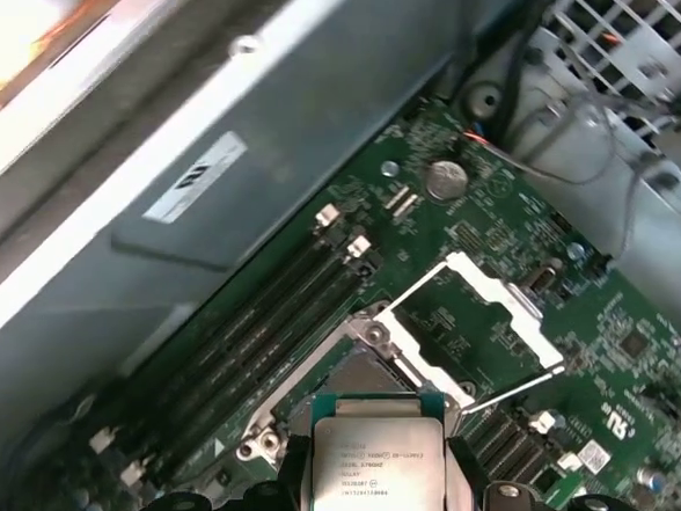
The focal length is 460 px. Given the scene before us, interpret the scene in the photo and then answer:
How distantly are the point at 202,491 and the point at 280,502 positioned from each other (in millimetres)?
142

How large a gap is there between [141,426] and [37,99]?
0.617ft

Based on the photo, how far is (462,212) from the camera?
8.94 inches

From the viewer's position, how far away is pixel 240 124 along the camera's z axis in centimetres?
11.5

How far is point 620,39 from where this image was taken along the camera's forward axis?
200 mm

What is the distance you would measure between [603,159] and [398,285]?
0.13 meters

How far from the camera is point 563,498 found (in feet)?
0.60

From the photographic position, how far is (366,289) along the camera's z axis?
224 millimetres

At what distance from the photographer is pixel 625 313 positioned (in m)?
0.22

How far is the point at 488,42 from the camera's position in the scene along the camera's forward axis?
0.25 meters

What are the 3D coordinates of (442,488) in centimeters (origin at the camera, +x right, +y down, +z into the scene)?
(3.3, 7.4, 14.3)

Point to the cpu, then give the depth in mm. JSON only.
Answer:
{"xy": [378, 472], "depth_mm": 144}

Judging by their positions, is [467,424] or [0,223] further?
[467,424]

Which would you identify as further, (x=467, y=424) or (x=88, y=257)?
(x=467, y=424)

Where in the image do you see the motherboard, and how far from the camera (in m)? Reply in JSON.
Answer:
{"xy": [630, 340], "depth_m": 0.219}

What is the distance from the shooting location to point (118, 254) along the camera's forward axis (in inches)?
4.71

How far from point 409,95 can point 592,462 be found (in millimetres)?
200

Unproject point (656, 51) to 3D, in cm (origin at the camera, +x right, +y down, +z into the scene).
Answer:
(13.5, -8.7, 19.1)

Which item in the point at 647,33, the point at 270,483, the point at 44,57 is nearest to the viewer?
the point at 270,483
